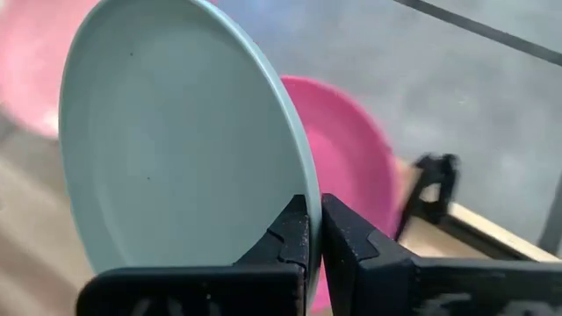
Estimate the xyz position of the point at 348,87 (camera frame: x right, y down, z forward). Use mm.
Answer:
(304, -353, 1397)

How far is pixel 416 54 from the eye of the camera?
1440 mm

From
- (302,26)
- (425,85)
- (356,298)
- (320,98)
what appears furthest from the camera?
(302,26)

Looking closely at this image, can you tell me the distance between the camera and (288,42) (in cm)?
150.7

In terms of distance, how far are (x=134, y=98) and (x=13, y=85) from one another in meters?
0.18

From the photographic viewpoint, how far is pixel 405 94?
1369mm

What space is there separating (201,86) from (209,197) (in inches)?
2.11

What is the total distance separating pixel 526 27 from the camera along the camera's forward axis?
4.792ft

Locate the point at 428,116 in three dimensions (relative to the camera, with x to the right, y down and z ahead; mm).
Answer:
(663, -201, 1325)

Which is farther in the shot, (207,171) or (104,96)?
(104,96)

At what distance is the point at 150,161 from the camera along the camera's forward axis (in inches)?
6.32

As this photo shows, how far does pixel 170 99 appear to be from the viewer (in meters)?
0.14

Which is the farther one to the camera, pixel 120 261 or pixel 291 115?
pixel 120 261

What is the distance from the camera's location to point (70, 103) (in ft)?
0.55

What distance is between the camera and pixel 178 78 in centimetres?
13.9

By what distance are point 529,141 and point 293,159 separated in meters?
1.59

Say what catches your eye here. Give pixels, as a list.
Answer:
- magenta plate (356, 171)

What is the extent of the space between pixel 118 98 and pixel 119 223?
74 millimetres
